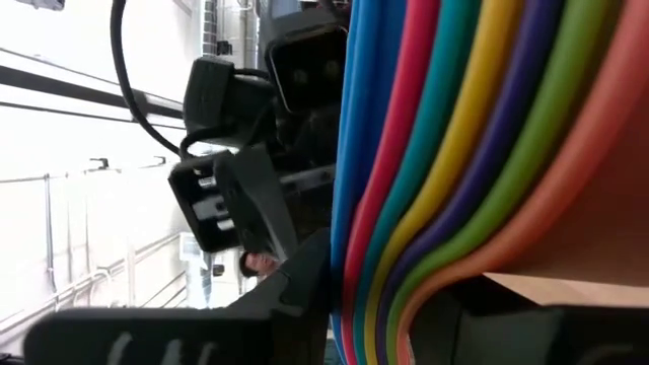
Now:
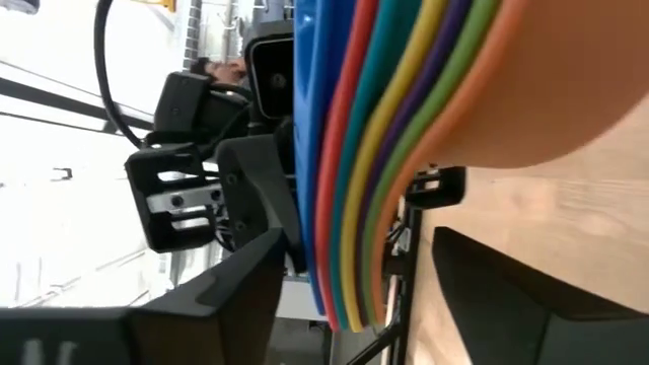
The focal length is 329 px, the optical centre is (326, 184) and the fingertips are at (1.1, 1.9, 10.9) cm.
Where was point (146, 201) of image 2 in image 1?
[192, 208]
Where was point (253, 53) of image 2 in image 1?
[272, 53]
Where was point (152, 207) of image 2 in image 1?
[199, 214]
